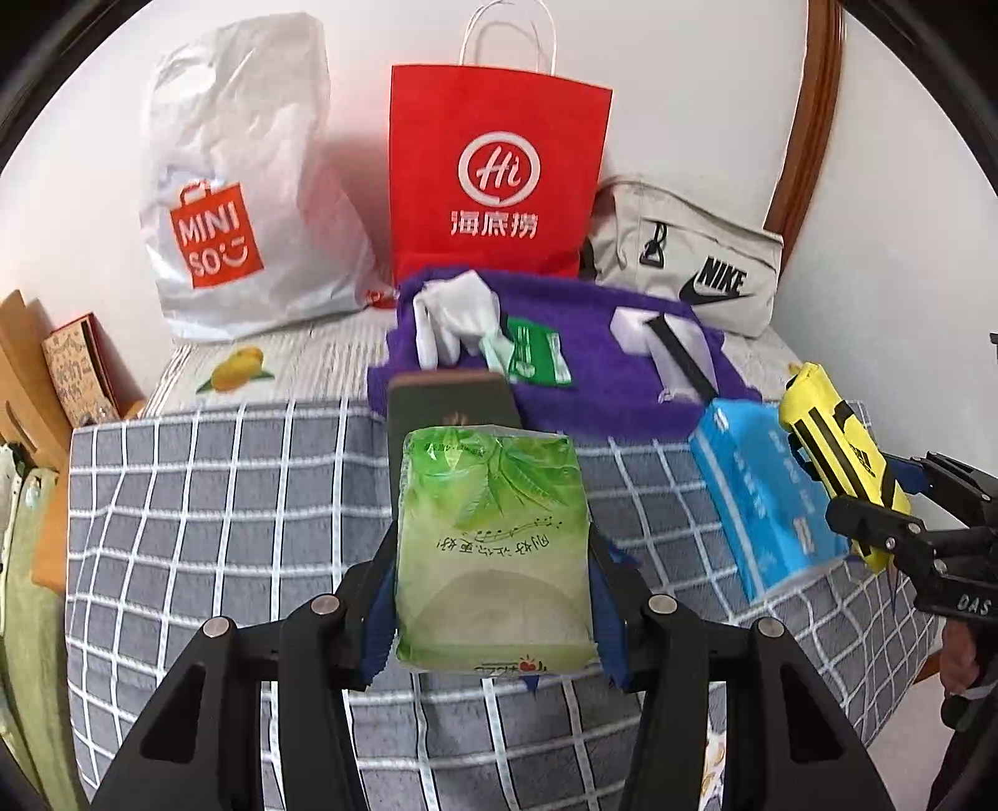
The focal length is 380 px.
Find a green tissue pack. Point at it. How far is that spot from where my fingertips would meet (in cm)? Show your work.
Where the fingertips would meet: pixel (491, 533), depth ≈ 13.1 cm
Green tissue pack: pixel (493, 513), depth ≈ 10.6 cm
Ahead = object depth - fingertip depth = 10.6 - 13.1 = -2.5 cm
Right of the fingertips ≈ 0.1 cm
Down from the fingertips ≈ -1.2 cm
Straight-line distance = sqrt(ahead^2 + right^2 + down^2) = sqrt((-2.5)^2 + 0.1^2 + (-1.2)^2) = 2.8 cm
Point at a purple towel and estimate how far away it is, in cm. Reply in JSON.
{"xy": [611, 398], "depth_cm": 28.5}
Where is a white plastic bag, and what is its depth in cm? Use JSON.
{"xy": [254, 237], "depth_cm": 25.0}
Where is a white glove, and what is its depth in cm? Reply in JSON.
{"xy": [455, 310], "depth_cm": 31.2}
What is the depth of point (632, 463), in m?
0.292
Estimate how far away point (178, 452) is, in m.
0.227
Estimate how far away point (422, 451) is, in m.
0.116
